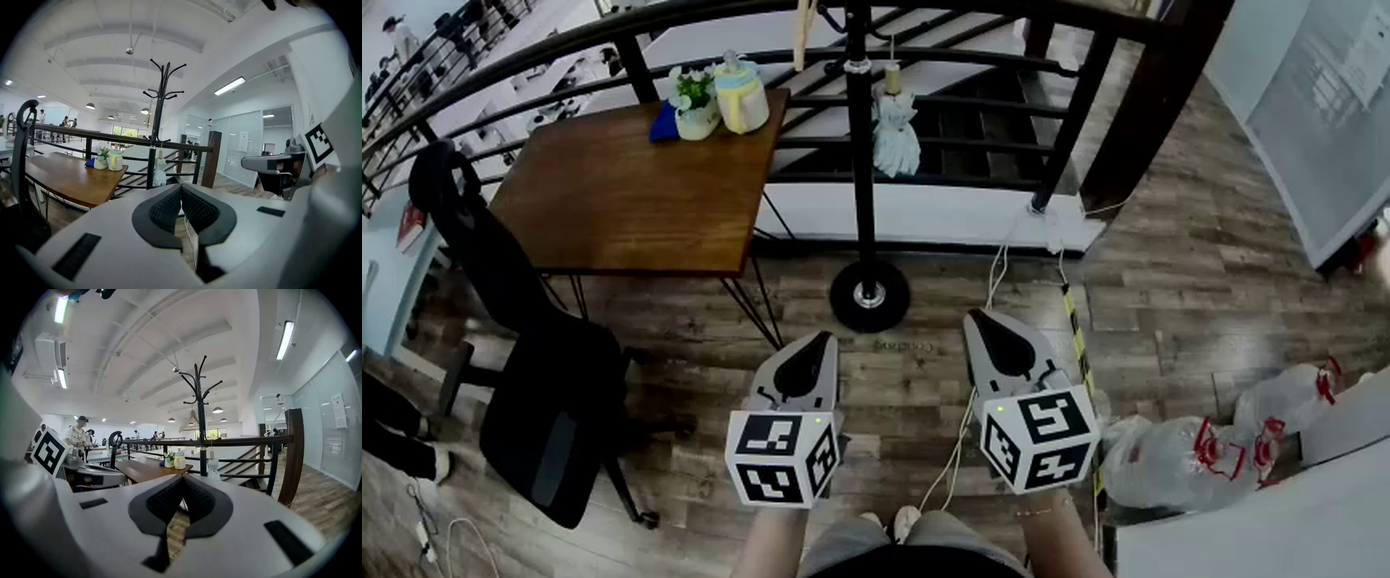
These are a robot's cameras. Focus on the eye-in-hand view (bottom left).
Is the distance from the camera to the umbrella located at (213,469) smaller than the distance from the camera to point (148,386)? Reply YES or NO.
YES
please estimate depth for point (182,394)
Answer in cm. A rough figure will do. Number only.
459
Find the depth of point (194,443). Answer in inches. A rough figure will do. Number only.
41
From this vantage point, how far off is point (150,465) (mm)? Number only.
1014
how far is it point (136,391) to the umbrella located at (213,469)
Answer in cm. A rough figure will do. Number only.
494
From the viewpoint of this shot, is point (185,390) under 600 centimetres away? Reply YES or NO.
YES
